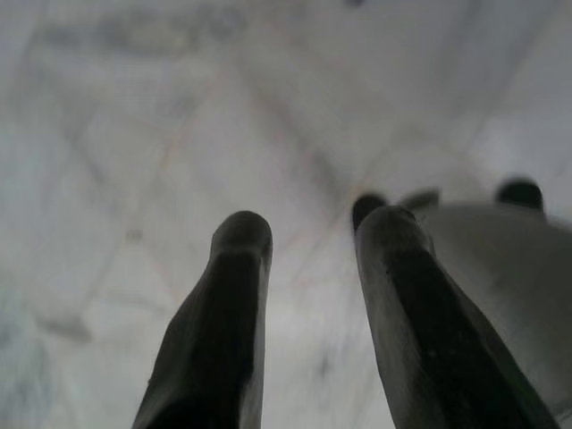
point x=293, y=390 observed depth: 61 cm
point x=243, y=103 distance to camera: 55 cm
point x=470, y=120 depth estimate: 53 cm
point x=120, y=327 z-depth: 63 cm
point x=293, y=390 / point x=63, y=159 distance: 54 cm
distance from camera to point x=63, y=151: 60 cm
